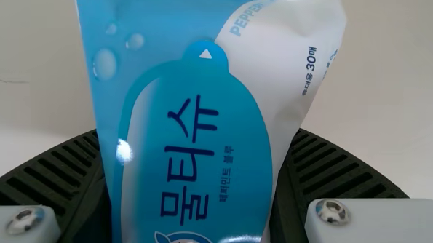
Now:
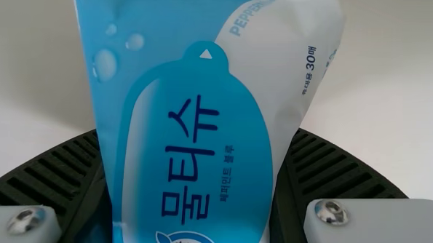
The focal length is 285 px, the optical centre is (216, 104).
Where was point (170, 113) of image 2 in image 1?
moved
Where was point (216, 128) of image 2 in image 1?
moved
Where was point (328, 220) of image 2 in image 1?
on the gripper
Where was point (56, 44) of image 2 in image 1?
[375, 68]
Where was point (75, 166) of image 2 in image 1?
on the gripper
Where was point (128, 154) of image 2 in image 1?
moved
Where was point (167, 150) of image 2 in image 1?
moved
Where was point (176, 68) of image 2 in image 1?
moved
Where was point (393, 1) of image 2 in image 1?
out of view
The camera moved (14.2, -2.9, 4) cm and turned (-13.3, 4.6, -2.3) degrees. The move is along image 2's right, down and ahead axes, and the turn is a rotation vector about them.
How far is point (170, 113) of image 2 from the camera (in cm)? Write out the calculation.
In image 1: it moved, so can't triangulate
Depth by eye ≈ 7.8 cm
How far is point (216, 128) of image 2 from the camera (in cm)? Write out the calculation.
In image 1: it moved, so can't triangulate
Depth by eye ≈ 8.0 cm
